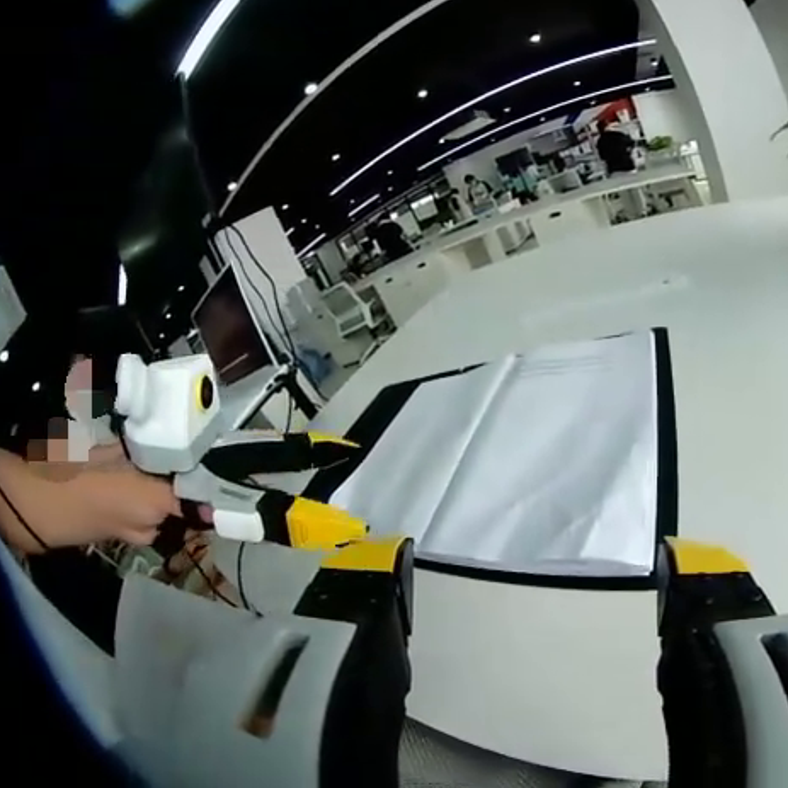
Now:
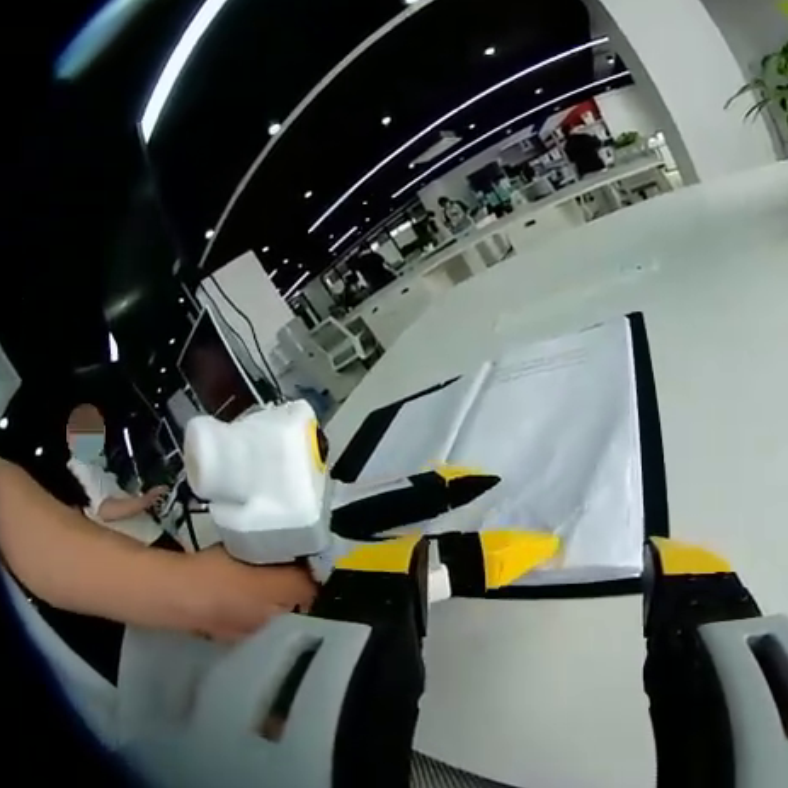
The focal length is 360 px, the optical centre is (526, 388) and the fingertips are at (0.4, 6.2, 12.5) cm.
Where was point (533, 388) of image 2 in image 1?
[558, 388]
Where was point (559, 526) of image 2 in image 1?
[576, 521]
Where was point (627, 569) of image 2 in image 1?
[638, 567]
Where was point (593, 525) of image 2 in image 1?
[609, 522]
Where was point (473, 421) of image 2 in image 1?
[497, 412]
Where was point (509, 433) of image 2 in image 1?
[533, 427]
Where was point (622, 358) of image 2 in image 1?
[645, 369]
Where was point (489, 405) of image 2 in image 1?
[513, 399]
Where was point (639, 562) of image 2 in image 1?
[650, 560]
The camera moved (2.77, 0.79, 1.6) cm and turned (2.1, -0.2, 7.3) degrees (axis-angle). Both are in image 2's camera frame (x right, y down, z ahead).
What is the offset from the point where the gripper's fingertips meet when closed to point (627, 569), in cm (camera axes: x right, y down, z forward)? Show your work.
In image 1: (638, 567)
Lens distortion: too large to triangulate
Depth ≈ 17.1 cm
Right of the camera ≈ 5.4 cm
Down from the camera ≈ 9.7 cm
Offset = (right, down, depth) - fingertips = (5.4, 9.7, 17.1) - (0.4, 6.2, 12.5) = (5.0, 3.5, 4.6) cm
Between the fingers? no
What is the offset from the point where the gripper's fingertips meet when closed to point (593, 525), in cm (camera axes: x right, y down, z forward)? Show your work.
In image 1: (609, 522)
Lens distortion: too large to triangulate
Depth ≈ 19.9 cm
Right of the camera ≈ 3.9 cm
Down from the camera ≈ 8.0 cm
Offset = (right, down, depth) - fingertips = (3.9, 8.0, 19.9) - (0.4, 6.2, 12.5) = (3.5, 1.8, 7.4) cm
Between the fingers? no
